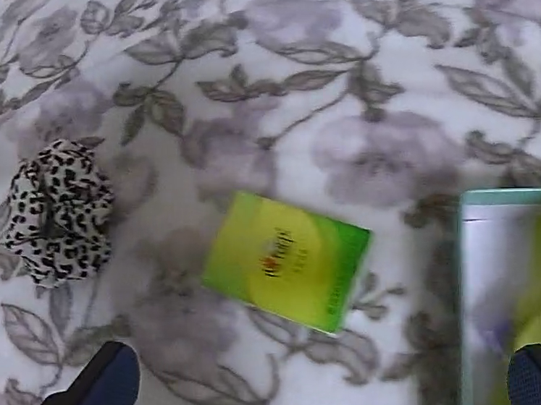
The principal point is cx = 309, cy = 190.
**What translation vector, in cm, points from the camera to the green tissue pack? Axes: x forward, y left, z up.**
[18.5, 1.3, -1.9]

